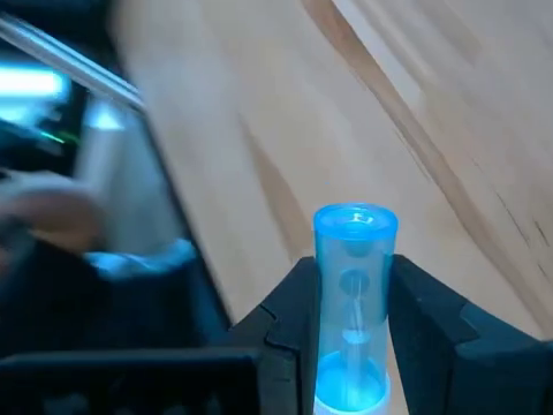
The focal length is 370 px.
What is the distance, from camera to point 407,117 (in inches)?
6.72

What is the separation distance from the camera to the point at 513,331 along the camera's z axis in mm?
59

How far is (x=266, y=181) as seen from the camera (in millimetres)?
262

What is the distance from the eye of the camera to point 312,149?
0.22m

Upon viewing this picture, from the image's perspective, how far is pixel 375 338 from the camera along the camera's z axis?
9.4 centimetres

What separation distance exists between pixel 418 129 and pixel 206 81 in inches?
7.65

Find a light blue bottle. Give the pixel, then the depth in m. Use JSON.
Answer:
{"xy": [354, 287], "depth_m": 0.091}

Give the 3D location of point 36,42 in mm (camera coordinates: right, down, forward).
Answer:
(-234, -163, 393)

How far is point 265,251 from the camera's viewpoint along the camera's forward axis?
274 mm

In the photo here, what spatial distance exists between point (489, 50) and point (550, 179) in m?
0.06

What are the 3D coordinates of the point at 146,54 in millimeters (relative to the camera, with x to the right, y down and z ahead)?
(-127, -152, 386)

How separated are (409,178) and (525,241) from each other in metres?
0.06

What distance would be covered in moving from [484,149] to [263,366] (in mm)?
144

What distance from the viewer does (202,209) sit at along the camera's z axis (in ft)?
1.11

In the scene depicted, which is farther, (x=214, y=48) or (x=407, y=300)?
(x=214, y=48)

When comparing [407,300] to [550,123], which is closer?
[407,300]

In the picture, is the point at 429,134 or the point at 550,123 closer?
the point at 550,123

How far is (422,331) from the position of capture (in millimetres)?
69
